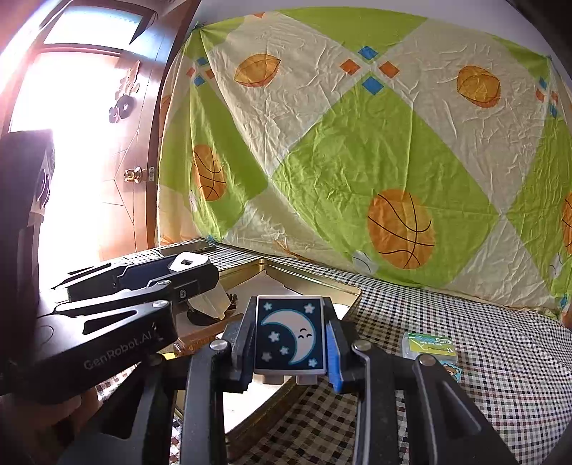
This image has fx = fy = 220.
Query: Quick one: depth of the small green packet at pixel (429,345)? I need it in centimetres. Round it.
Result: 21 cm.
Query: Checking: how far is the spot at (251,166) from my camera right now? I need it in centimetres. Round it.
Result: 53 cm.
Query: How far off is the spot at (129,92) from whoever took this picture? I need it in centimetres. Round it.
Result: 63 cm.
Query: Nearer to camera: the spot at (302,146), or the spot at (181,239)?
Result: The spot at (302,146).
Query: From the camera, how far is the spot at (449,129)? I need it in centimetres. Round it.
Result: 31 cm.
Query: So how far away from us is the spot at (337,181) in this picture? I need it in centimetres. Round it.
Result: 44 cm.
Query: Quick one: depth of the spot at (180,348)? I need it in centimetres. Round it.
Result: 18 cm.
